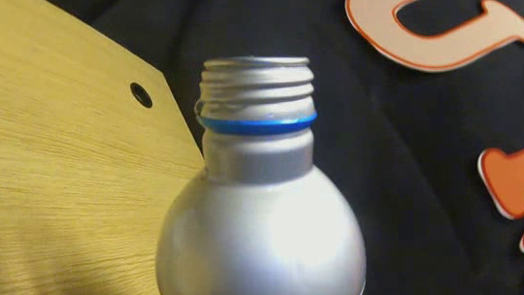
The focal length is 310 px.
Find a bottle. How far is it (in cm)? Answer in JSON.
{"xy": [260, 257], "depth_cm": 7.3}
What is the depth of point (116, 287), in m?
0.233
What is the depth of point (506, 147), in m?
0.337
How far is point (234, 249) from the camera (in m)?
0.074
